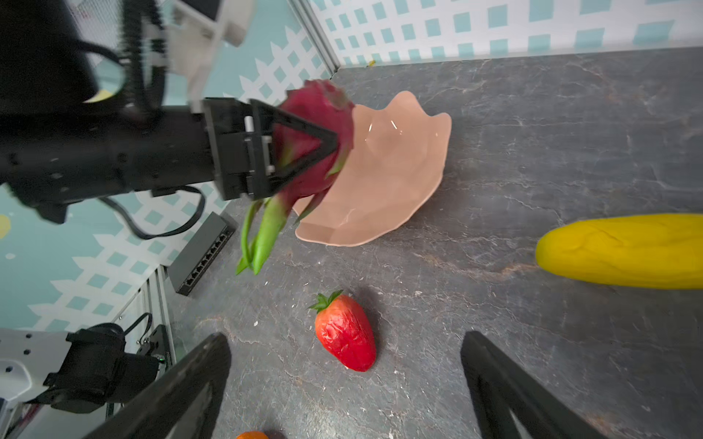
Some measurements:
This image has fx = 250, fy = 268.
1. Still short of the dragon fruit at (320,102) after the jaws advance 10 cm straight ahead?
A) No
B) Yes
B) Yes
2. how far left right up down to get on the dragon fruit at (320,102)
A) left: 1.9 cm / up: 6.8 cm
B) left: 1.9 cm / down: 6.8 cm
A) left: 1.9 cm / up: 6.8 cm
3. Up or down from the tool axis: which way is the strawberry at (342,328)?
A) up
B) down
B) down
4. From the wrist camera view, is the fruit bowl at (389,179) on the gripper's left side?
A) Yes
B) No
B) No
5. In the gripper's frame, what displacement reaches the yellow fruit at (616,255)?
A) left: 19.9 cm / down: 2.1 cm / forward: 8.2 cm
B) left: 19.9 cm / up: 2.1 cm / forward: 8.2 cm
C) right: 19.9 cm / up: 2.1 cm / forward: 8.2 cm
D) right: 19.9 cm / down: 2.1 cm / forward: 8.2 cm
D) right: 19.9 cm / down: 2.1 cm / forward: 8.2 cm
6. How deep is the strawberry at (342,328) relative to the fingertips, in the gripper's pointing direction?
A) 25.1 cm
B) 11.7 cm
B) 11.7 cm
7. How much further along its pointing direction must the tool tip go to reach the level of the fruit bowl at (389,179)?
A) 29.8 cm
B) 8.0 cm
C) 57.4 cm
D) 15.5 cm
A) 29.8 cm
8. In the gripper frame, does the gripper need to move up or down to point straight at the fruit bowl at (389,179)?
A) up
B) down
B) down
